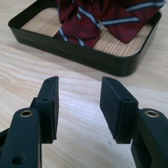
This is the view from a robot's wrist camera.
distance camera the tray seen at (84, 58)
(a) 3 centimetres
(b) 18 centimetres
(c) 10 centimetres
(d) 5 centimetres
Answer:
b
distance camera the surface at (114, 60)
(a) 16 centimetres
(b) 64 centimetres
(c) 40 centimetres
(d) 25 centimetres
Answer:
a
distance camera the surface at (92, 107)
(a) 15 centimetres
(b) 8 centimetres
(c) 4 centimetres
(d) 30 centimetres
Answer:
a
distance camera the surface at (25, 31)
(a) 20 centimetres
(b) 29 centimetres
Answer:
a
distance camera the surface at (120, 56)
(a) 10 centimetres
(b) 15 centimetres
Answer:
b
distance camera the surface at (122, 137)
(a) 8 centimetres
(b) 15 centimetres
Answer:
a
